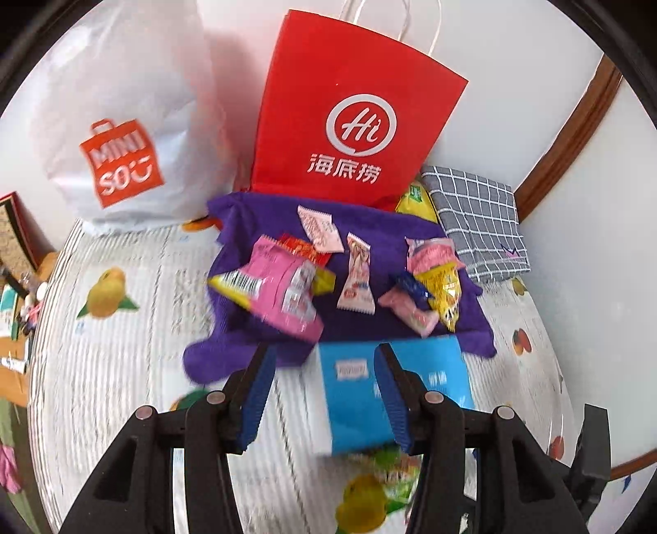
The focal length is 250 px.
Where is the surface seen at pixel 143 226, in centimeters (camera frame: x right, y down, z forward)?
(-23.1, -7.6, 25.9)

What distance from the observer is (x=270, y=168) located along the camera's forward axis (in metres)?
0.28

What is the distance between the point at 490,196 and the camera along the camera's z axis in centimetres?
45.7

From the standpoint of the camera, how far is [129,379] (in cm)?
17.1

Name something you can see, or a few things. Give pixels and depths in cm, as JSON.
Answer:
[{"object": "pink-and-white bar", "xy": [356, 276], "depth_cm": 28.2}, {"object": "pink packet", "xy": [283, 288], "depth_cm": 19.8}, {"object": "yellow packet", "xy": [444, 288], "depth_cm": 29.2}, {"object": "purple cloth", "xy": [255, 214], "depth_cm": 30.6}]

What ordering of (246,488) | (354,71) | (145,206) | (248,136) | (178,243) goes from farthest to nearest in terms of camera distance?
(248,136), (178,243), (145,206), (354,71), (246,488)

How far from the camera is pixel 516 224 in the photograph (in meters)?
0.50

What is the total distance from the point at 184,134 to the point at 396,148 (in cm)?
24.4

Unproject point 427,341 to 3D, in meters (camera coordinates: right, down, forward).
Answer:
(0.098, 0.053, 0.221)

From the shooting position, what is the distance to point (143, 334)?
0.20m

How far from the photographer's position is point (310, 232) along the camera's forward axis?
0.997ft

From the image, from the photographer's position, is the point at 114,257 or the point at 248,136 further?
the point at 248,136

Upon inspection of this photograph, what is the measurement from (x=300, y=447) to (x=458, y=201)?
47.3 cm

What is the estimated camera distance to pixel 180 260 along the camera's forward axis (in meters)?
0.26

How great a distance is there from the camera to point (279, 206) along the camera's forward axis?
0.31 meters

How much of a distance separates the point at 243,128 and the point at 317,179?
0.474ft

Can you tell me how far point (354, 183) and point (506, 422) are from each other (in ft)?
1.05

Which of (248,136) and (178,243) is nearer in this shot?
(178,243)
